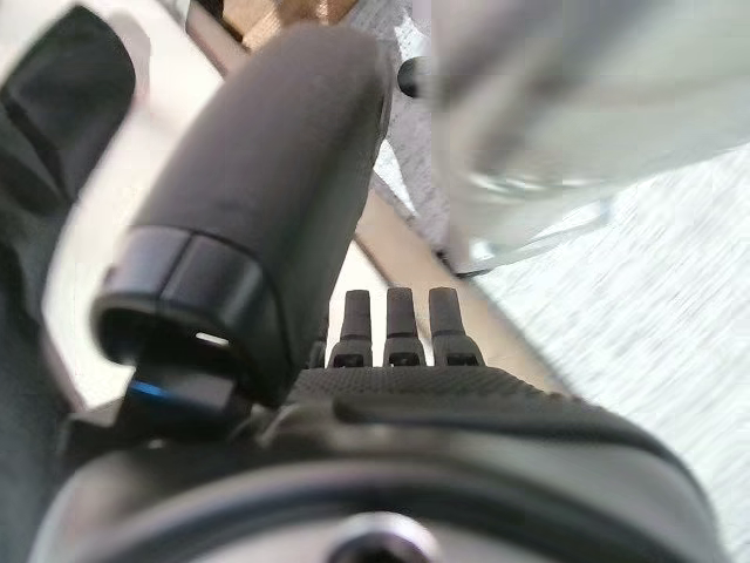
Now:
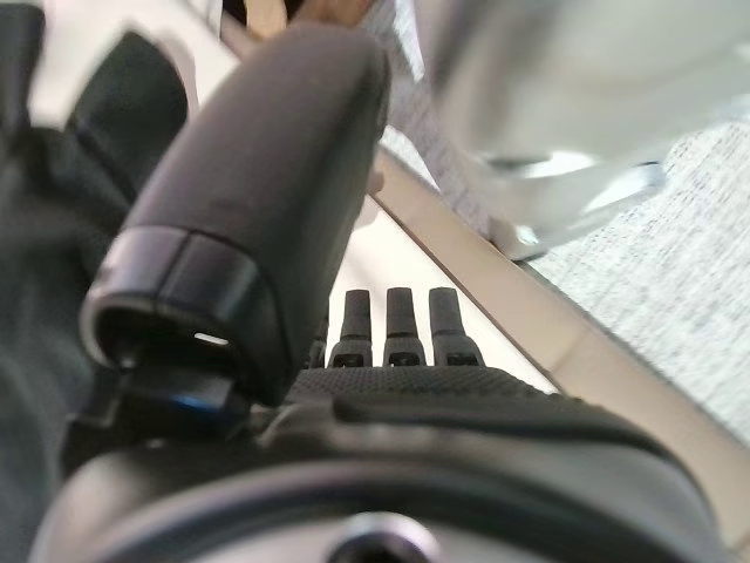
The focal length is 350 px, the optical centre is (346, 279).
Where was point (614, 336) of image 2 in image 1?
[542, 356]
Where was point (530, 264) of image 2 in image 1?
[473, 279]
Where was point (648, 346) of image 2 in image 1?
[572, 368]
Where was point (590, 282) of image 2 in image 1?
[526, 301]
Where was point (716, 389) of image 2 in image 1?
[631, 414]
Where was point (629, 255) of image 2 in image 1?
[566, 279]
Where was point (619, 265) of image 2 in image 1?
[555, 288]
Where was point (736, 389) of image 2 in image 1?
[649, 416]
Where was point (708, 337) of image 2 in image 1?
[628, 363]
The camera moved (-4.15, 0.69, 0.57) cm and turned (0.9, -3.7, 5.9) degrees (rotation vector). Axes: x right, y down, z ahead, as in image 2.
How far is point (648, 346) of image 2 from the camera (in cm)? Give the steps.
In image 1: (572, 368)
Lens distortion: small
With the camera's turn undone = (572, 368) rotated by (-0.9, 3.7, -5.9) degrees = (615, 352)
Shift in x = 615 - 648 = -33 px
Pixels from centre = 615 - 346 = 269 px
Depth = (focal length * move right - pixels from centre * move ahead) / shift = (350 * (-4.15) - 269 * 0.57) / (-33) = (-1452.5 - 153.33) / (-33) = -1605.83 / (-33) = 48.7 cm
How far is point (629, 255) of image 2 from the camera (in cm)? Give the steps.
In image 1: (566, 279)
Lens distortion: small
With the camera's turn undone = (566, 279) rotated by (-0.9, 3.7, -5.9) degrees = (598, 260)
Shift in x = 598 - 629 = -31 px
Pixels from centre = 598 - 346 = 252 px
Depth = (focal length * move right - pixels from centre * move ahead) / shift = (350 * (-4.15) - 252 * 0.57) / (-31) = (-1452.5 - 143.64) / (-31) = -1596.14 / (-31) = 51.5 cm
